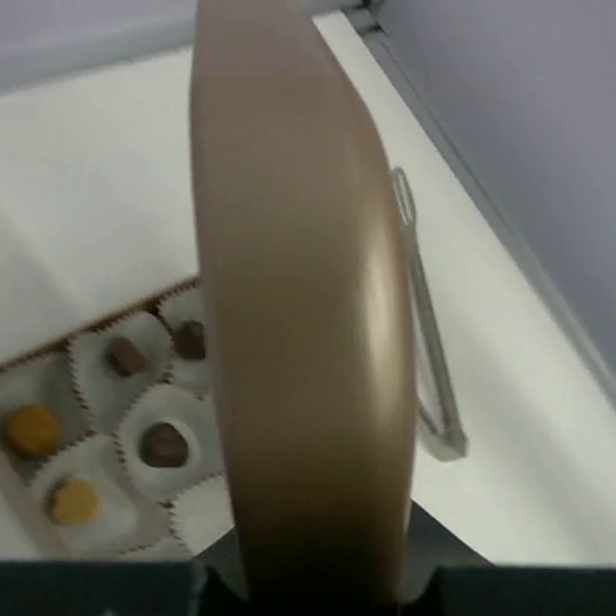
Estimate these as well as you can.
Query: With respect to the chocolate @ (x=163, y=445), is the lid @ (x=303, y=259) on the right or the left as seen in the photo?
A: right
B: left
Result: A
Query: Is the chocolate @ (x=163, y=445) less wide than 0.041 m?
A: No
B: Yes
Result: B
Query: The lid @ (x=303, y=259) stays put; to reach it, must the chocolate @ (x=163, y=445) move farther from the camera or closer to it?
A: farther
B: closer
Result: B
